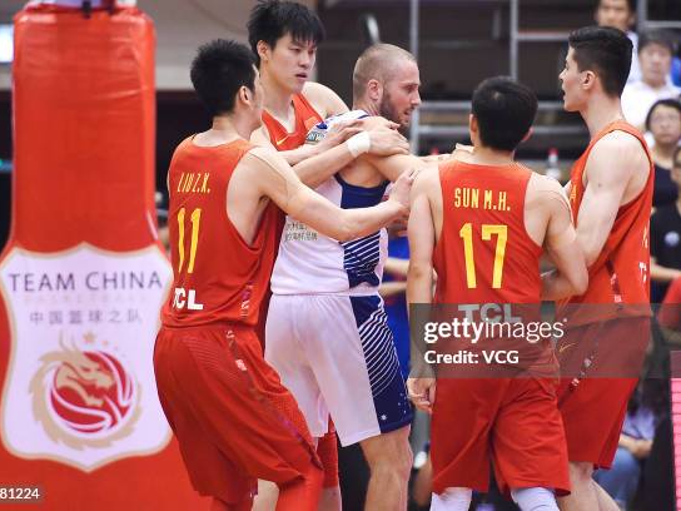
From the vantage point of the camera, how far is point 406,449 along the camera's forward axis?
41.0 feet

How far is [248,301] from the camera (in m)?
11.5

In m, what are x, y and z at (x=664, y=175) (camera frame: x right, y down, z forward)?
(2.27, -0.56, 19.27)

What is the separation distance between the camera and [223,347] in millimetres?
11346

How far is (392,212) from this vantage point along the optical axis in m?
11.5

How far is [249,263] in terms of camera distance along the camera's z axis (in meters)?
11.5

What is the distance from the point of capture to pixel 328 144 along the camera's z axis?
12.2 m

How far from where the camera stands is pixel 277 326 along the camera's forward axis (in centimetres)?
1272

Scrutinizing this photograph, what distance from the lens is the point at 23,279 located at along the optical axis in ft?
49.3

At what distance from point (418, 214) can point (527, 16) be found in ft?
46.0

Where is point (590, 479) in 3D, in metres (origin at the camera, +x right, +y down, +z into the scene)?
(1.09, 0.98, 12.05)

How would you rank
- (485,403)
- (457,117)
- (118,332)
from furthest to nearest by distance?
(457,117), (118,332), (485,403)

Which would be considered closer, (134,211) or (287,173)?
(287,173)

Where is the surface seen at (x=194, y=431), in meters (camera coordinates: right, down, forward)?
(-0.61, 0.74, 11.56)

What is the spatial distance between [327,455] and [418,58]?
487 inches

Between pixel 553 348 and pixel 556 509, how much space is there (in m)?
0.97

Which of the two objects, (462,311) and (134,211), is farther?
(134,211)

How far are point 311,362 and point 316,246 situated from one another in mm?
544

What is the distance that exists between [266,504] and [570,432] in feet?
5.33

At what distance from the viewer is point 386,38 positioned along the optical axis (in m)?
25.4

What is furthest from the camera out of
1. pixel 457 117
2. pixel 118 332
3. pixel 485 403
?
pixel 457 117

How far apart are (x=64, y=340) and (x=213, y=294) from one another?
382 centimetres
